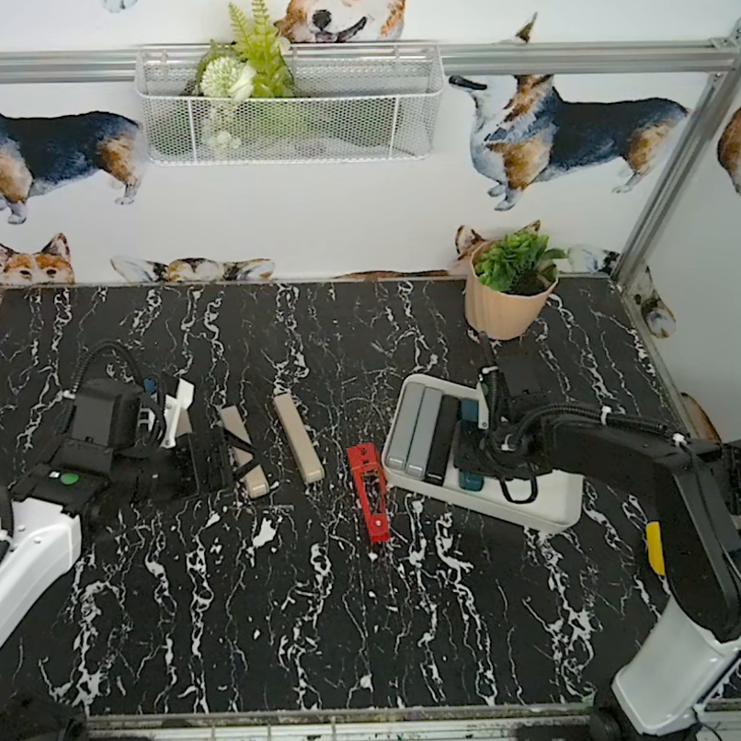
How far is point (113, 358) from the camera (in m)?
1.136
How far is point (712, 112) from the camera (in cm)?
100.6
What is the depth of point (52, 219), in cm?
115.8
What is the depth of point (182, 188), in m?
1.138
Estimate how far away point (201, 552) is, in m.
0.923
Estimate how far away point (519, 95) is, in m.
1.016
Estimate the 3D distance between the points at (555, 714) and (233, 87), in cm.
83.6
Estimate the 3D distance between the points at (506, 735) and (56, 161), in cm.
99.8
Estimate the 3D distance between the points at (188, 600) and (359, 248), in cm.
66.3
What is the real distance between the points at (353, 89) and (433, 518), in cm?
60.6
